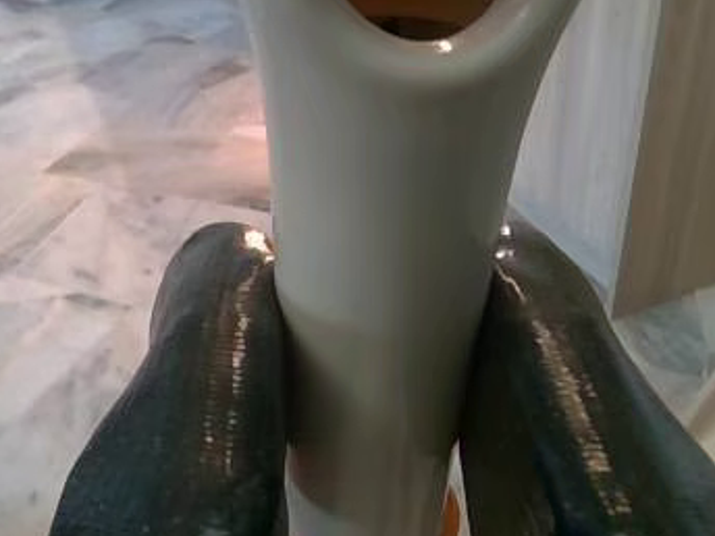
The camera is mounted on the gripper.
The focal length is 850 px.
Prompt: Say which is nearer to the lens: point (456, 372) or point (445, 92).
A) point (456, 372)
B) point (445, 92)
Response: B

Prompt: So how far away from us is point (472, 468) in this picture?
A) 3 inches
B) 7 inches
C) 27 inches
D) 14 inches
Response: A

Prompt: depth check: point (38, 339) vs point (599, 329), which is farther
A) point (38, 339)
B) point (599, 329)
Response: A

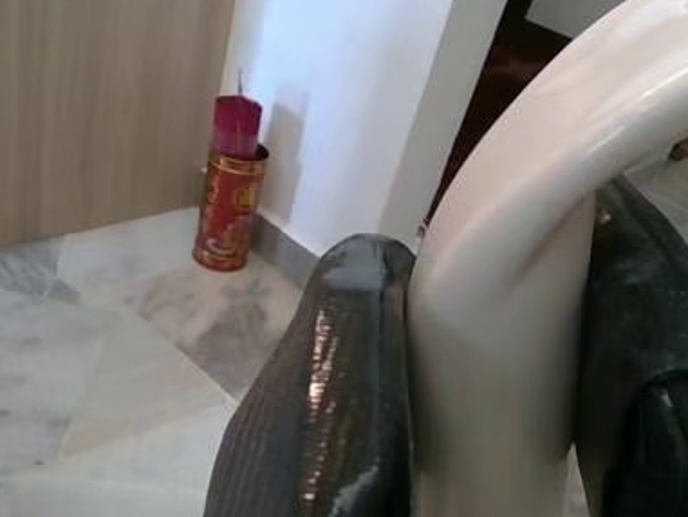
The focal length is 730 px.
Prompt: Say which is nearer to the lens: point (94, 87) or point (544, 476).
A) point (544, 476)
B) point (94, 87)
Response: A

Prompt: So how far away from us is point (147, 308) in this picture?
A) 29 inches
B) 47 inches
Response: B

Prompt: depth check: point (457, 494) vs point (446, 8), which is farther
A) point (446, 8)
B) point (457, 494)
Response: A

